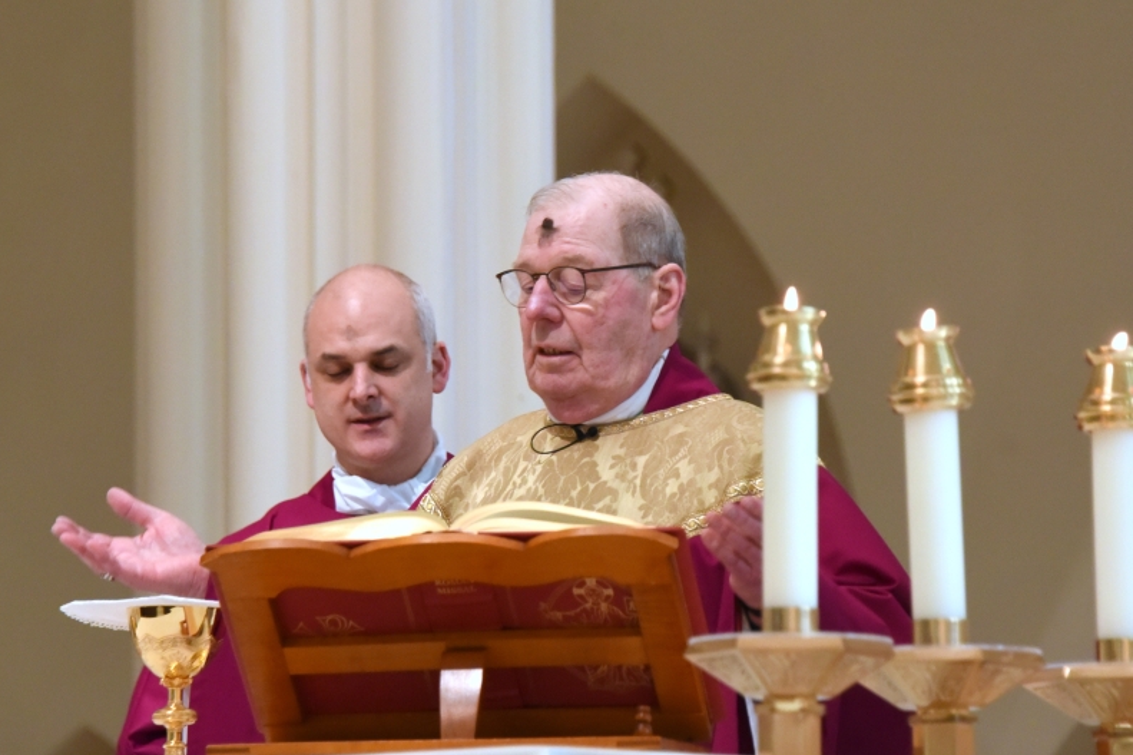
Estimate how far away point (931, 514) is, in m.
4.629
